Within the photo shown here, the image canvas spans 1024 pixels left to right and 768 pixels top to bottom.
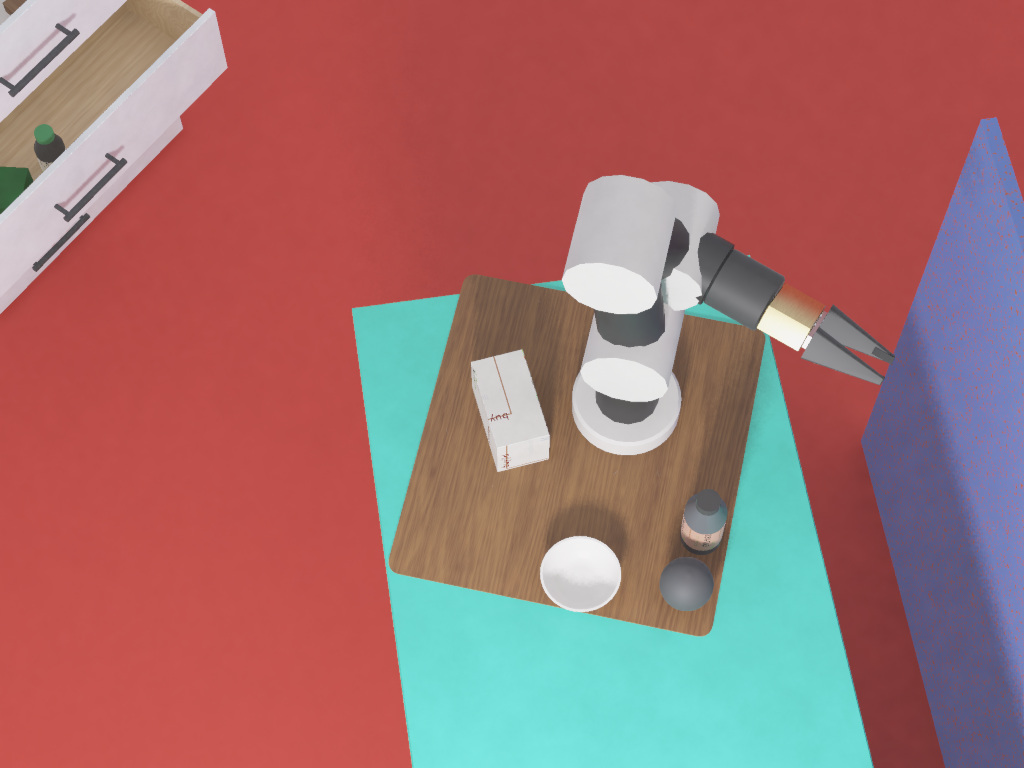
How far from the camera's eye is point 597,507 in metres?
2.462

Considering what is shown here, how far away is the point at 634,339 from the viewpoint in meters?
2.277

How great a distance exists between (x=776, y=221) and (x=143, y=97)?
1.152 meters

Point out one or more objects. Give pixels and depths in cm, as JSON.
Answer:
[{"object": "bottle", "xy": [703, 522], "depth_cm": 235.6}, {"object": "box", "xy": [510, 410], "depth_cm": 244.3}]

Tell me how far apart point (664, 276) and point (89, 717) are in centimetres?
134.8

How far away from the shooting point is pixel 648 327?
2265 millimetres

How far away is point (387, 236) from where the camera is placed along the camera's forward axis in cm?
347.2

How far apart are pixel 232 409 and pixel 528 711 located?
114.9 centimetres

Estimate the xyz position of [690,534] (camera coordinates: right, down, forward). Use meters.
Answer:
(0.221, 0.186, 2.390)

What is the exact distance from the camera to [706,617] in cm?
239.5

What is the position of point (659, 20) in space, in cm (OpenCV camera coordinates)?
(28.1, -69.3, 368.7)

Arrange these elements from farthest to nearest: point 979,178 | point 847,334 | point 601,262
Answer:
1. point 979,178
2. point 847,334
3. point 601,262

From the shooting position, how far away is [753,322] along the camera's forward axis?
2284mm

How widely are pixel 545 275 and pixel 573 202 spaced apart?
0.529 feet

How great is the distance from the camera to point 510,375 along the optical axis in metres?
2.465

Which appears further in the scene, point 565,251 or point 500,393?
point 565,251

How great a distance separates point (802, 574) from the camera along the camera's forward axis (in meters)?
2.423

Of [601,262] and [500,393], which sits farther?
[500,393]
